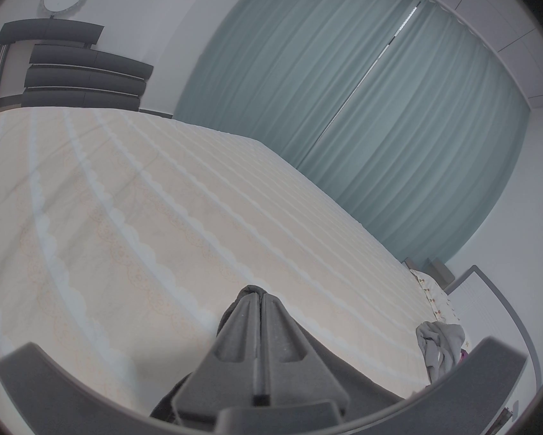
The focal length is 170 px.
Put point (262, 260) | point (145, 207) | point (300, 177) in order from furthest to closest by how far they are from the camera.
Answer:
point (300, 177)
point (262, 260)
point (145, 207)

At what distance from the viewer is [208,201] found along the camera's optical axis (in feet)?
0.84

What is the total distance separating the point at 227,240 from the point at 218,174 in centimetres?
19.1

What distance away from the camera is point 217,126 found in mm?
1503

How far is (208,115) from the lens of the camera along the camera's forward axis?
1496 mm

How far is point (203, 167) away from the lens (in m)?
0.33

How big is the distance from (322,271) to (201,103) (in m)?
1.98

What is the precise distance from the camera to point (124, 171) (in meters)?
0.18

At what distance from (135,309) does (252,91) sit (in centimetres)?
170.7

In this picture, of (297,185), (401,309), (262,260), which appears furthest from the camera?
(297,185)

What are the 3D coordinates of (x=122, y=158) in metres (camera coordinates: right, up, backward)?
(-0.237, 0.094, -0.197)

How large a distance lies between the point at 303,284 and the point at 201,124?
1.90m

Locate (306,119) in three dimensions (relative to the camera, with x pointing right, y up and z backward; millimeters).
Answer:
(297, 800, -1220)

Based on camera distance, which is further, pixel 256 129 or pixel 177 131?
pixel 256 129

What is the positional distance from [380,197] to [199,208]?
1405 mm

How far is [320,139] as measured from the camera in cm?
123.9

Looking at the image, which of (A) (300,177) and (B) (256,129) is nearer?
(A) (300,177)

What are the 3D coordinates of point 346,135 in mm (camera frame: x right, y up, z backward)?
(598, 636, -1163)

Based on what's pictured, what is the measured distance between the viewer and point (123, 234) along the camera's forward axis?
0.13m

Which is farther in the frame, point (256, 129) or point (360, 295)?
point (256, 129)

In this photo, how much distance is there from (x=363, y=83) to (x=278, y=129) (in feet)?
2.65

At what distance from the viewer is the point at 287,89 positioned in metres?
1.19

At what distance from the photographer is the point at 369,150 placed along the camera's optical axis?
113.6cm
